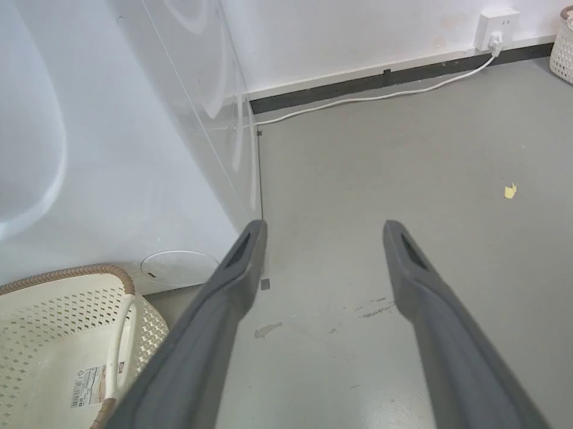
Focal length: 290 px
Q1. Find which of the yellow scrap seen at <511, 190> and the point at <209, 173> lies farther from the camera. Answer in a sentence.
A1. Of the two, the yellow scrap seen at <511, 190> and the point at <209, 173>, the farther is the yellow scrap seen at <511, 190>.

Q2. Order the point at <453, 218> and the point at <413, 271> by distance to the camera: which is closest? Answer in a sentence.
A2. Of the point at <413, 271> and the point at <453, 218>, the one nearer the lens is the point at <413, 271>.

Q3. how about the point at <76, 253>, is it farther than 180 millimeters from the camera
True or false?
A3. true

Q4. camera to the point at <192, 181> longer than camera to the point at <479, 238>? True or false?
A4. false

